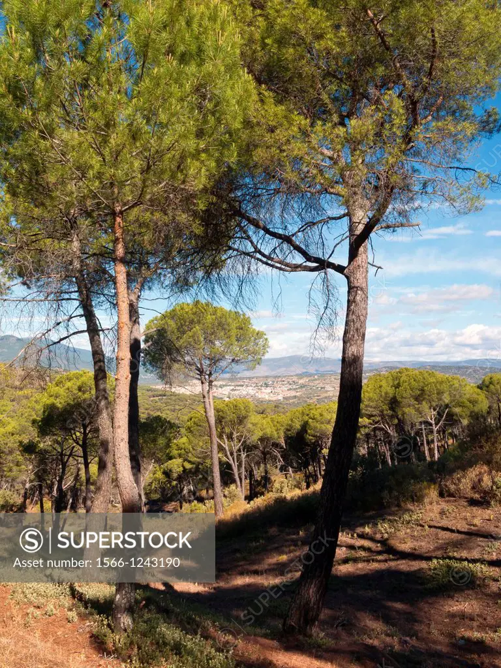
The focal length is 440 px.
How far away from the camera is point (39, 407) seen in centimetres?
1689

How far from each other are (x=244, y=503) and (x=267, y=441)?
1282 cm

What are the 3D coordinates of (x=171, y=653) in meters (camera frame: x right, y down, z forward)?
(-0.70, 2.84, 3.94)

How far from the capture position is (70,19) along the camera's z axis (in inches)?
166

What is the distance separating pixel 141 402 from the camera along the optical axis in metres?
58.5

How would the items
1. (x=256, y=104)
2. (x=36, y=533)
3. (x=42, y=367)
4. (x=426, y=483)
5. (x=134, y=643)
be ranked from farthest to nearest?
(x=36, y=533), (x=426, y=483), (x=42, y=367), (x=256, y=104), (x=134, y=643)

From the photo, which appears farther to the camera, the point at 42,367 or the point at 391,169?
the point at 42,367

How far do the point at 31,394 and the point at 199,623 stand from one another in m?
18.5

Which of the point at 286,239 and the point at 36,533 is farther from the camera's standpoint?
the point at 36,533

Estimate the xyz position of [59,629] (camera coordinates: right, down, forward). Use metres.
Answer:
(-1.95, 3.00, 4.50)

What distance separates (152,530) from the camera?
544 inches

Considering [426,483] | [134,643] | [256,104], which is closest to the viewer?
[134,643]

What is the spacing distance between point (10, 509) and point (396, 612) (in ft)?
71.4

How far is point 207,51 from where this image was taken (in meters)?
4.61

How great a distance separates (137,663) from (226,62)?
577 cm

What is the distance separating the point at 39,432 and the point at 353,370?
1407cm

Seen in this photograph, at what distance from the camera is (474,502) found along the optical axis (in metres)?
8.12

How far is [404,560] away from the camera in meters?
6.86

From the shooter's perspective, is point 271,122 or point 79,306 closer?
point 271,122

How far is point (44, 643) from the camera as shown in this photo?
4.02 m

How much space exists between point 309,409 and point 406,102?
25485 millimetres

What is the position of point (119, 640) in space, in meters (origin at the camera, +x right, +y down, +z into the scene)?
(-1.22, 2.85, 4.12)

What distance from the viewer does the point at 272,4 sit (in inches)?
196
